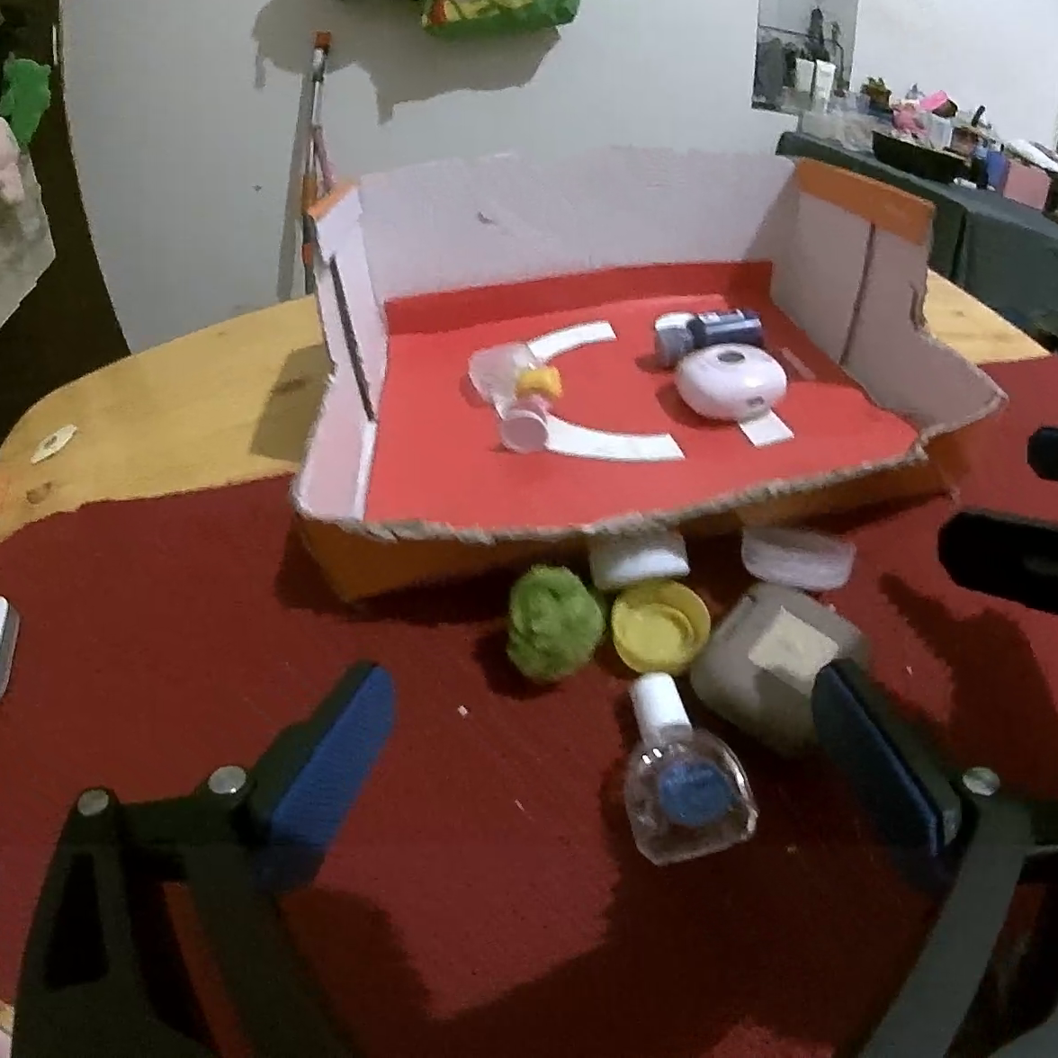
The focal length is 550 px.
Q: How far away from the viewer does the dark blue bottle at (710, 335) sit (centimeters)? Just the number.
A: 27.6
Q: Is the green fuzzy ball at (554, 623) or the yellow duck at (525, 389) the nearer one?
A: green fuzzy ball
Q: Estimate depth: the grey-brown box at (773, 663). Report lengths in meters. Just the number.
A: 0.149
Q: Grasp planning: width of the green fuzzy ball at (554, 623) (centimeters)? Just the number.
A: 3.0
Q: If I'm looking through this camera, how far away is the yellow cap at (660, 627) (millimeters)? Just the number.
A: 167
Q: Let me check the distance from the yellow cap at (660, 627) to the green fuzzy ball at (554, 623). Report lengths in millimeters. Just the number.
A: 37
